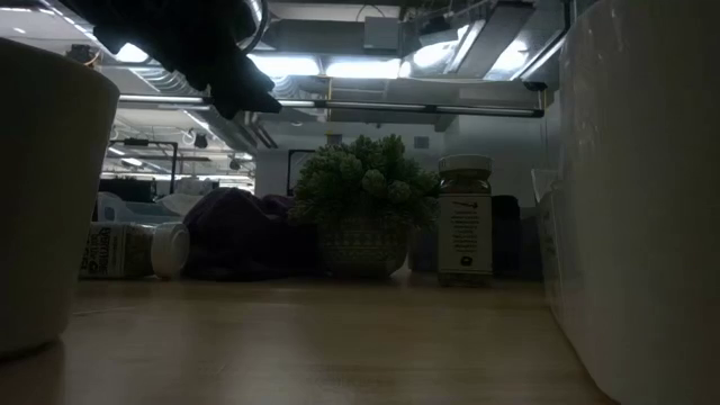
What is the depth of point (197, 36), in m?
0.36
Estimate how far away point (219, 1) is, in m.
0.41
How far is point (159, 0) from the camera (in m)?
0.44
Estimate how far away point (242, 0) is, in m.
0.41
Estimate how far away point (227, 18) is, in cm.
41.4
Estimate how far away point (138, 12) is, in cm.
39.7
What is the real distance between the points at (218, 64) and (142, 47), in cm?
11.2
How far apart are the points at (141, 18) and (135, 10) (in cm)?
1.2
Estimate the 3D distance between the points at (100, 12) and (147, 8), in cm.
7.2
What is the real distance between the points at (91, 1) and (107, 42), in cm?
4.2
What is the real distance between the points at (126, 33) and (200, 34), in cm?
11.5
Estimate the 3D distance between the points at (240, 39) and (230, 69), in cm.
9.7
